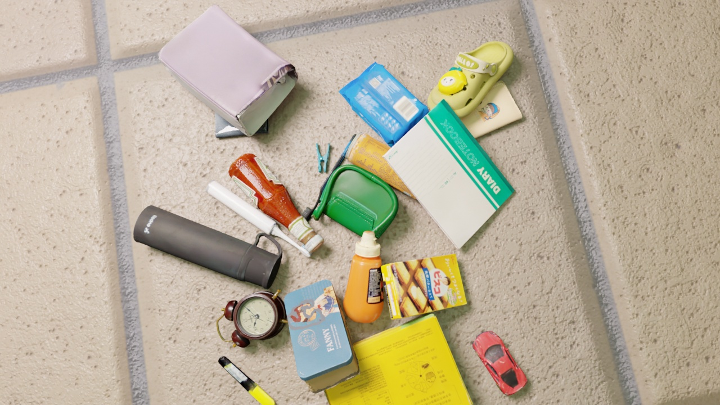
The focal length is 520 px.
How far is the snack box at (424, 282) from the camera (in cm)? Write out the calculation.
Edge pixels: (386, 293), (461, 277)
Actual size parallel to the image plane ≈ 12.5 cm
Size in pixels = √((461 - 386)² + (293 - 277)²) = 77 px
Distance from the camera = focal length × actual size / size in pixels = 520 × 12.5 / 77 = 84.4 cm
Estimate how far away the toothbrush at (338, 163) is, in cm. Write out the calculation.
Edge pixels: (355, 133), (305, 219)
Actual size parallel to the image plane ≈ 17.7 cm
Size in pixels = √((355 - 305)² + (219 - 133)²) = 99 px
Distance from the camera = focal length × actual size / size in pixels = 520 × 17.7 / 99 = 93.0 cm
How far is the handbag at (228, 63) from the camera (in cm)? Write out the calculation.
Edge pixels: (181, 30), (278, 107)
Actual size parallel to the image plane ≈ 21.4 cm
Size in pixels = √((278 - 181)² + (107 - 30)²) = 124 px
Distance from the camera = focal length × actual size / size in pixels = 520 × 21.4 / 124 = 89.7 cm
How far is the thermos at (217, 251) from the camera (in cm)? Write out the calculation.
Edge pixels: (136, 221), (280, 265)
Actual size parallel to the image plane ≈ 25.8 cm
Size in pixels = √((280 - 136)² + (265 - 221)²) = 151 px
Distance from the camera = focal length × actual size / size in pixels = 520 × 25.8 / 151 = 88.8 cm
